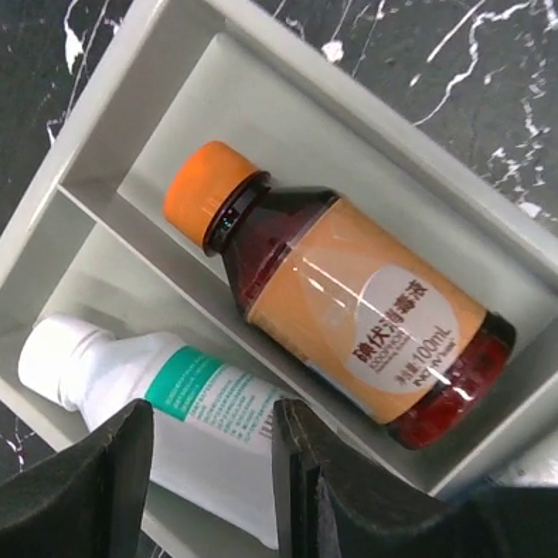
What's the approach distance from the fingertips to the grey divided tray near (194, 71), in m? 0.101 m.
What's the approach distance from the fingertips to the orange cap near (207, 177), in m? 0.049 m.
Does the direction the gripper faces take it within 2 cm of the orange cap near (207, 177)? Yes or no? No.
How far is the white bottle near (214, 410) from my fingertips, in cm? 0.9 cm.
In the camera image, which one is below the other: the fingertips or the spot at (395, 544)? The spot at (395, 544).
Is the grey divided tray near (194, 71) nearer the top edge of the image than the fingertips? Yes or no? Yes.
